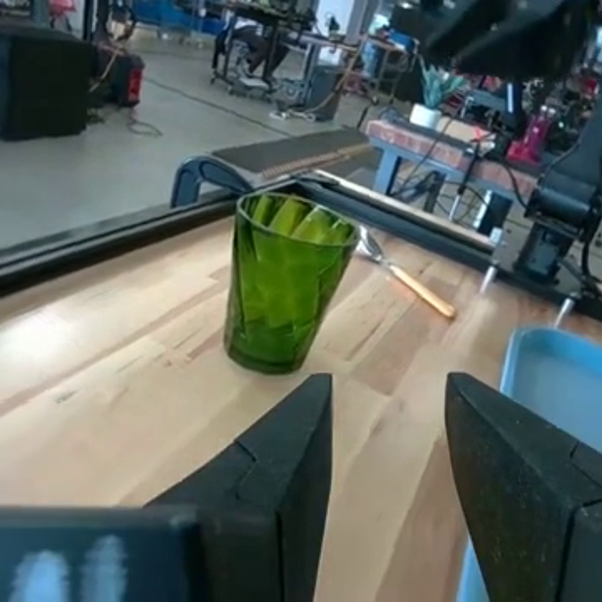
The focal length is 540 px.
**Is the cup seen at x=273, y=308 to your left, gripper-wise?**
Yes.

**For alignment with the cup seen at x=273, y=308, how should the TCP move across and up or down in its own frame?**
0.062 meters to the left; 0.075 meters down.

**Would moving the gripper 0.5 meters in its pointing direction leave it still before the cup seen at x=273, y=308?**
No.

